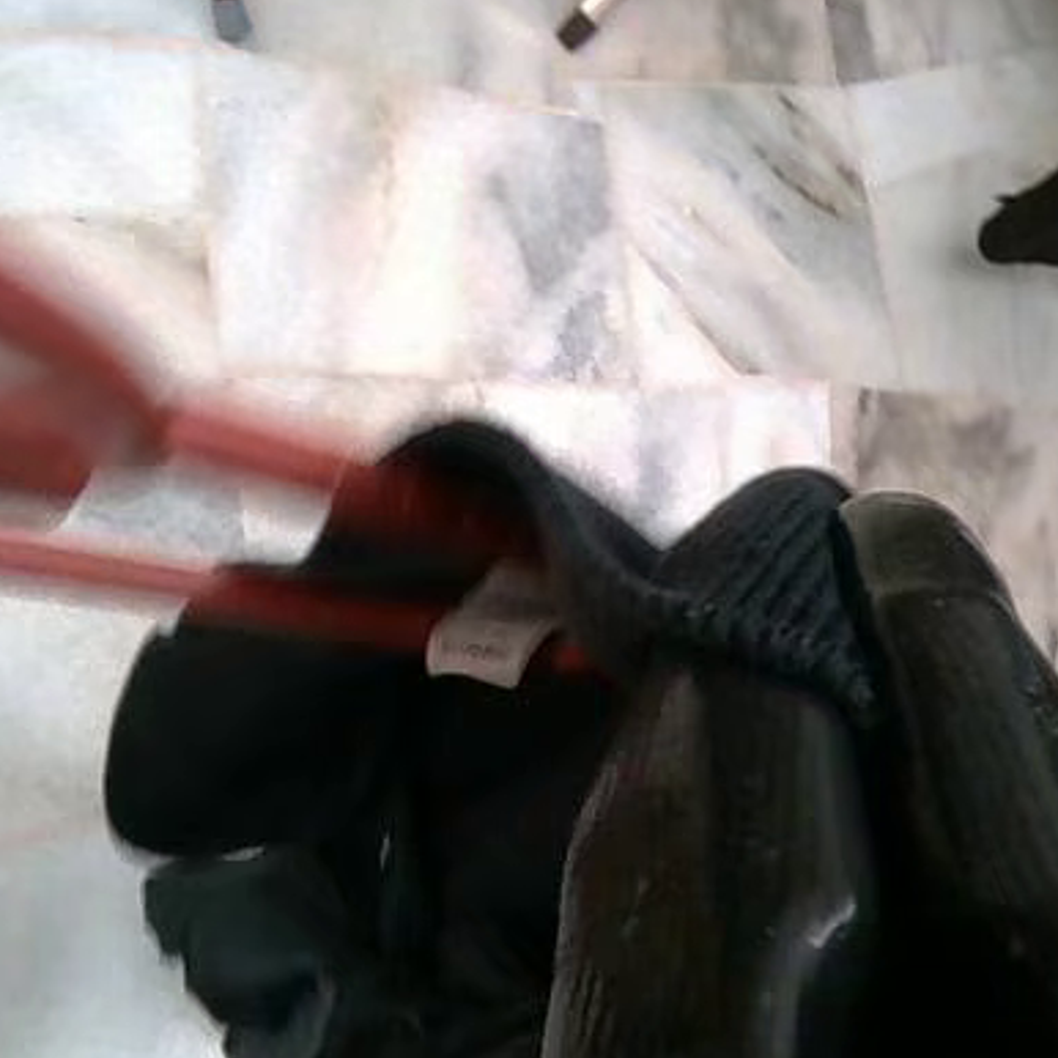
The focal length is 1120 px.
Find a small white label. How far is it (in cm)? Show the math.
Position in the image: (489, 640)
Endpoints: (461, 604), (525, 664)
Size in pixels = sqrt((525 - 461)**2 + (664 - 604)**2) = 88 px
True size ~ 1.0 cm
Distance = focal length * true size / size in pixels = 1120 * 1.0 / 88 = 12.7 cm
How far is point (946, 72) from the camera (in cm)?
126.8
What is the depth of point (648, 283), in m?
1.01
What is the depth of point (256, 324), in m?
0.83
